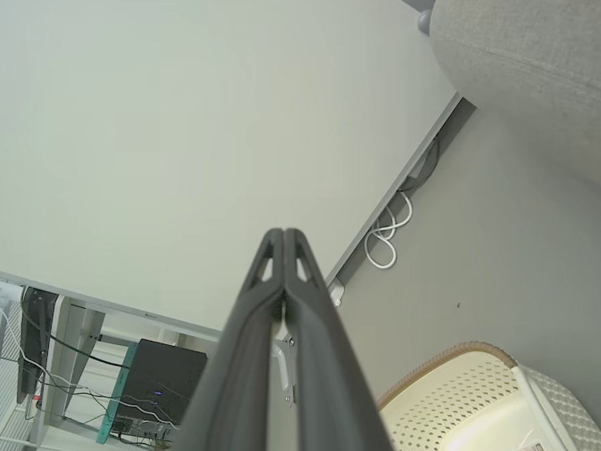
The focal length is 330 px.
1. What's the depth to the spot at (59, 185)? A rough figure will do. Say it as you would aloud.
Twenty-seven inches.
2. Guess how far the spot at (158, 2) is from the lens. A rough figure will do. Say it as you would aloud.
Twenty-one inches.
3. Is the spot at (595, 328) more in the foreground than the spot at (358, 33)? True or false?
True.
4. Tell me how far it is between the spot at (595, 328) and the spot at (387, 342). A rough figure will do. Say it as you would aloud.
Sixteen inches.
